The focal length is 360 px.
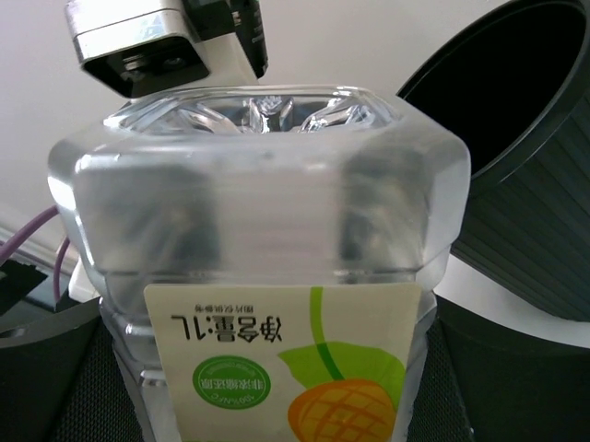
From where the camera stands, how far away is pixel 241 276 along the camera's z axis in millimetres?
72

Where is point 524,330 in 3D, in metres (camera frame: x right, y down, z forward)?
(0.279, 0.126, 0.435)

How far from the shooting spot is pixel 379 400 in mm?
82

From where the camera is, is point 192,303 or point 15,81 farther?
point 15,81

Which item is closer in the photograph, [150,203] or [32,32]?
[150,203]

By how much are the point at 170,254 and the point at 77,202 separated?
0.019m

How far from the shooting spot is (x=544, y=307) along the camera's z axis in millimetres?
400

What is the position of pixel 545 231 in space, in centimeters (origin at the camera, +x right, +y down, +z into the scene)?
(19.9, 0.4, 28.5)

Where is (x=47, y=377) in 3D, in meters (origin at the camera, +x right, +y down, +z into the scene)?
(-0.046, 0.028, 0.066)

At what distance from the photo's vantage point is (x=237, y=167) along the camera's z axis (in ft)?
0.212

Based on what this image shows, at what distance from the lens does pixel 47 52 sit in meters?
0.593

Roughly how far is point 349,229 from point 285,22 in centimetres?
59.0

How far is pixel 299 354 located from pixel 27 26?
2.441 ft

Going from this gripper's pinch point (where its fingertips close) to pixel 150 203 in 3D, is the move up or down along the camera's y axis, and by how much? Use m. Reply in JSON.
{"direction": "up", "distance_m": 0.021}

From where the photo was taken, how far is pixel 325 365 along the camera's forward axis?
0.077m

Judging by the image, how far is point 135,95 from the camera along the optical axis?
0.171 meters

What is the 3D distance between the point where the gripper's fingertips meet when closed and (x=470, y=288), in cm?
47.3

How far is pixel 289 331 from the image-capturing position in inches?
2.90

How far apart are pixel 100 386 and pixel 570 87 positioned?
0.925ft

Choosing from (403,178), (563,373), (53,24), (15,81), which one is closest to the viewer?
(563,373)

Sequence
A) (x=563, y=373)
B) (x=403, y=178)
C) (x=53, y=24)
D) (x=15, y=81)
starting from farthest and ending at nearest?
1. (x=15, y=81)
2. (x=53, y=24)
3. (x=403, y=178)
4. (x=563, y=373)

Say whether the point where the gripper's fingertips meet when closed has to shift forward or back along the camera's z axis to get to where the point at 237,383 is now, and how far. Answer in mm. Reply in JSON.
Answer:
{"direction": "back", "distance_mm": 71}

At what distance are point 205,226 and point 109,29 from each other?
0.106m

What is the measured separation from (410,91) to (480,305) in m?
0.307

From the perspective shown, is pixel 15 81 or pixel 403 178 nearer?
pixel 403 178

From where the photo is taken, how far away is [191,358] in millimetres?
76

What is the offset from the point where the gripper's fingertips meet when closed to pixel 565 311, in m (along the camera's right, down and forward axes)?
(0.296, 0.075, 0.233)
